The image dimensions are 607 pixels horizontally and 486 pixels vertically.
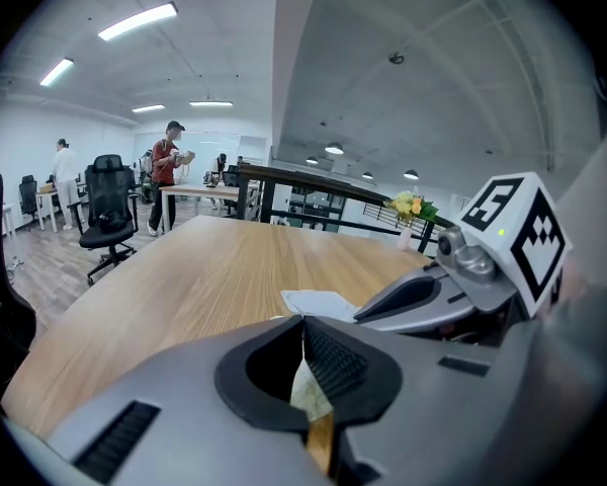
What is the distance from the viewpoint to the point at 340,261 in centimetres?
46.0

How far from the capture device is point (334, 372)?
6.9 centimetres

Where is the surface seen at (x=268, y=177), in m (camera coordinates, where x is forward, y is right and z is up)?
(0.786, -0.190, 0.358)

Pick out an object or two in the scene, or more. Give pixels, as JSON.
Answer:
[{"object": "wet wipe", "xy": [302, 382]}]

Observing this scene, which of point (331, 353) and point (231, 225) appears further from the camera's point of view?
point (231, 225)

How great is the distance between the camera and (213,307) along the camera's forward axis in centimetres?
20.6

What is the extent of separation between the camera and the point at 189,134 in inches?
140.68

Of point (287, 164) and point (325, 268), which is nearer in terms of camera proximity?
point (325, 268)

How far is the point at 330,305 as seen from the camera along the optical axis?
0.190 m

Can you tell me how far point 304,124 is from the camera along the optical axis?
14.238 ft

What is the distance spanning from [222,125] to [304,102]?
8.789 ft

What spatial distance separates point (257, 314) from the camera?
0.217 metres

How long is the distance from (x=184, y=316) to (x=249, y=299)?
10.5 cm

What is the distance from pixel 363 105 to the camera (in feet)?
9.312

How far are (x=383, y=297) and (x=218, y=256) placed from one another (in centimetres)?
35.2

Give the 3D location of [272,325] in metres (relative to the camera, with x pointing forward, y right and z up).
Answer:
(0.086, -0.019, -0.050)

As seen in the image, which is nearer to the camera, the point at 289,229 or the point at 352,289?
the point at 352,289

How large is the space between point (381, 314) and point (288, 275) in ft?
0.779
